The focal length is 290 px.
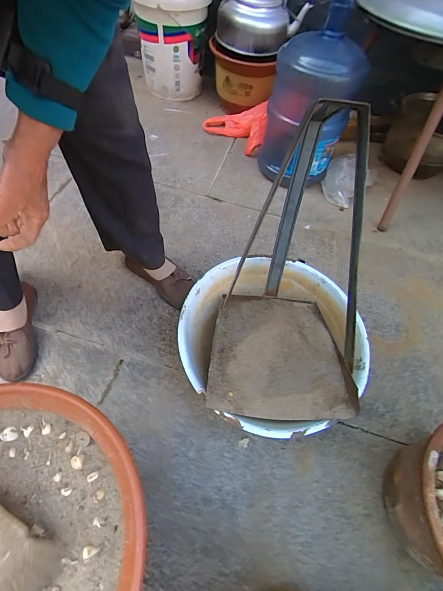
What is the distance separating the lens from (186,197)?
1.013 m

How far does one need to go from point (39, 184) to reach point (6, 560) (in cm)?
41.1

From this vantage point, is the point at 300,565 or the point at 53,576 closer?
the point at 53,576

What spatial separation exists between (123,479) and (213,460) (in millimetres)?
286

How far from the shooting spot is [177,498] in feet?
1.785

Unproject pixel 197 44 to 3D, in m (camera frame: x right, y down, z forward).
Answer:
(-0.106, -1.096, 1.254)

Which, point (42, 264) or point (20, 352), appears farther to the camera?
point (42, 264)

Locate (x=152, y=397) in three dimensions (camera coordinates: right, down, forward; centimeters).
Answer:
(-15.2, 22.6, 63.4)

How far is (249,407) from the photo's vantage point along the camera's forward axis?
517mm

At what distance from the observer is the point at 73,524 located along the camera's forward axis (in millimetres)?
335

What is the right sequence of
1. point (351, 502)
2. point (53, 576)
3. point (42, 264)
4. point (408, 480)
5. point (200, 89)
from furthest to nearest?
point (200, 89) → point (42, 264) → point (351, 502) → point (408, 480) → point (53, 576)

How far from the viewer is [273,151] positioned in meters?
1.068

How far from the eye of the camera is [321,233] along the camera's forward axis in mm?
987

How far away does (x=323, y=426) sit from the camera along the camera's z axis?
1.677 ft

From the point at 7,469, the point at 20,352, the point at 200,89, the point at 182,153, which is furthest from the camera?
the point at 200,89

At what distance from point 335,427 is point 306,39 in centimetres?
106.3

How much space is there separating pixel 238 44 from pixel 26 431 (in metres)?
1.387

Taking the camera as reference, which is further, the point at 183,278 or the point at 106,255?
the point at 106,255

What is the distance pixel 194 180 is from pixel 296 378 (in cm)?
81.9

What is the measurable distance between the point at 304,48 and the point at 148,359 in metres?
0.973

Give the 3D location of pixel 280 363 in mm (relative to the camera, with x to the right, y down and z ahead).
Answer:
(122, 142, 595)

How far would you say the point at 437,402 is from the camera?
0.662m

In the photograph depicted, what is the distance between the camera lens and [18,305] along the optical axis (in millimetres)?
646
